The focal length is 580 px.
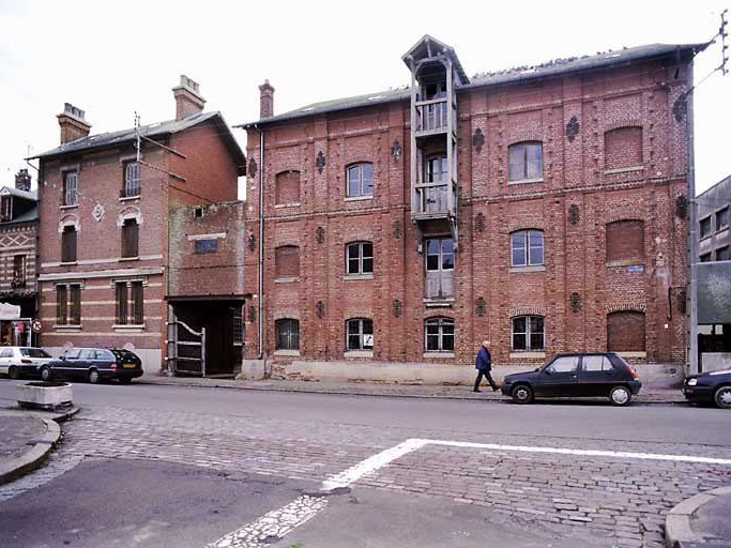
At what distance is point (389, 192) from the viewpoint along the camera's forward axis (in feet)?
74.5

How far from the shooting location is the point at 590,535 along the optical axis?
532cm

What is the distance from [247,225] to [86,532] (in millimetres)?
20363

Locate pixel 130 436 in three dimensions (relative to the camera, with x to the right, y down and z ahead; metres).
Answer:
(-4.20, 2.90, 10.46)

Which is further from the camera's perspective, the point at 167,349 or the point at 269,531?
the point at 167,349

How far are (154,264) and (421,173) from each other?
522 inches

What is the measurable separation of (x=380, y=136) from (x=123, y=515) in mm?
19045

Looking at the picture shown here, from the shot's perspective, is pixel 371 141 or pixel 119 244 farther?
pixel 119 244

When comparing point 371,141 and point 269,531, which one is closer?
point 269,531

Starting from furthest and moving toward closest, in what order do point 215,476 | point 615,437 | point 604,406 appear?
point 604,406 → point 615,437 → point 215,476

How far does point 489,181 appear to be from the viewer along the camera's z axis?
21420 mm

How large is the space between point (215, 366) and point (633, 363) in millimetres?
18758

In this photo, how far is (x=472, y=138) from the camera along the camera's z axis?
21768mm

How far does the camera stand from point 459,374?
69.0ft

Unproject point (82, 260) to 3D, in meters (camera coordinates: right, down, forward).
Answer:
(-14.07, -0.67, 29.20)

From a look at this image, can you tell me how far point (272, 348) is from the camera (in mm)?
24264

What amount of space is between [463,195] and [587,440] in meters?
13.4

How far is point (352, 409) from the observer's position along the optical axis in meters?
14.2

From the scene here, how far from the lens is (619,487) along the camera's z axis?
676 cm

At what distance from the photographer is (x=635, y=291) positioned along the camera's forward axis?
63.5 ft

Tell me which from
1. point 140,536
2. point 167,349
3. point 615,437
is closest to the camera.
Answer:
point 140,536

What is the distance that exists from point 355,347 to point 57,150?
19937mm

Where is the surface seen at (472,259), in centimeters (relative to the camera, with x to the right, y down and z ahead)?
(392, -53, 2138)
